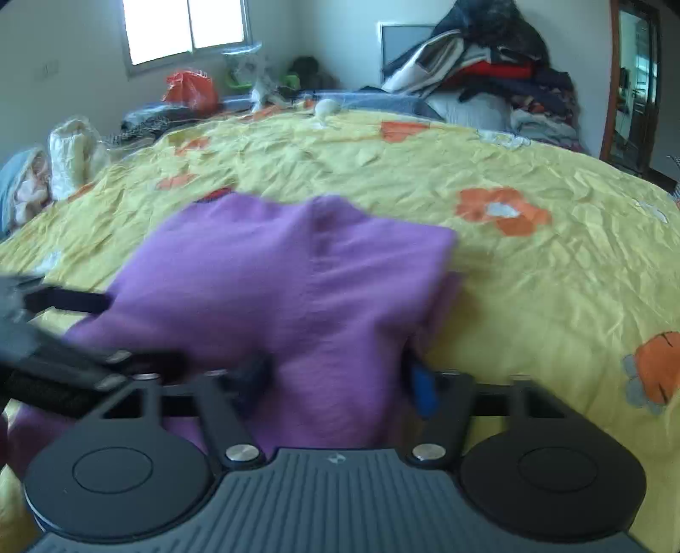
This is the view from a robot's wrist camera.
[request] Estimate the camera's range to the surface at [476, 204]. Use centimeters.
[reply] 28.2
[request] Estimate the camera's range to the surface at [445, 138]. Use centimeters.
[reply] 46.6
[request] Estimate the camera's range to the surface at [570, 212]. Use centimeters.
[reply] 26.1
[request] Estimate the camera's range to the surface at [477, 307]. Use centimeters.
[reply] 18.2
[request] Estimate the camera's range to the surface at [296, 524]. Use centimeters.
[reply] 4.0
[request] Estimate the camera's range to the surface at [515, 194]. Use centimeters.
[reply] 29.4
